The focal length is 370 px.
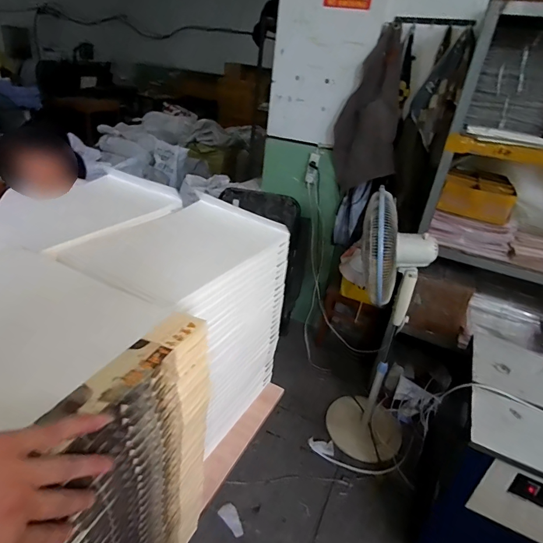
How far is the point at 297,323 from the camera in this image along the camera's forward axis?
243.0cm

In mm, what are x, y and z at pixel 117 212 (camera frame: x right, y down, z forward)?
(-397, -153, 956)

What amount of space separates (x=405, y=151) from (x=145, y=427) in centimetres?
174.2

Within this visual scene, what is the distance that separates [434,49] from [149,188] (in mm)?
1435

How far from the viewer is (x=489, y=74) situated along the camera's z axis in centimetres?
139.7

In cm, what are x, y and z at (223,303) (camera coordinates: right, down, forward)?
(-8.9, 6.0, 68.8)

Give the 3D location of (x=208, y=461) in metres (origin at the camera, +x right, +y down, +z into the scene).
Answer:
(-0.139, 0.422, 0.823)

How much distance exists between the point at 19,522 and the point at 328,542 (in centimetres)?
146.0

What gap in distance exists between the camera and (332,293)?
2238 millimetres

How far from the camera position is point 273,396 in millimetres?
993

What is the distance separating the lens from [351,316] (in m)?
2.302

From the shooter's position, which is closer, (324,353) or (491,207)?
(491,207)

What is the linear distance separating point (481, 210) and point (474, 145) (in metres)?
0.269

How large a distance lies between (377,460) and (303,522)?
45.1cm

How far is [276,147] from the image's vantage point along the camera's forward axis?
2.081 m

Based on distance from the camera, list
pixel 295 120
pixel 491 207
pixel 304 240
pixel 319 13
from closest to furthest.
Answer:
1. pixel 491 207
2. pixel 319 13
3. pixel 295 120
4. pixel 304 240

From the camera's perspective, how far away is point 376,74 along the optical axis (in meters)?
1.683

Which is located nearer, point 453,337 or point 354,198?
point 453,337

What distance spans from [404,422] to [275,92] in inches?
70.56

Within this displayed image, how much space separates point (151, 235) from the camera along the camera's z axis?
808mm

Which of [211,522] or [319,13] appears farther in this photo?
[319,13]

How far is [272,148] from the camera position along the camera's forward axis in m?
2.092

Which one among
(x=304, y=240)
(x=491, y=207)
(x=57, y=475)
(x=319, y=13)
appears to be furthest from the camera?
(x=304, y=240)
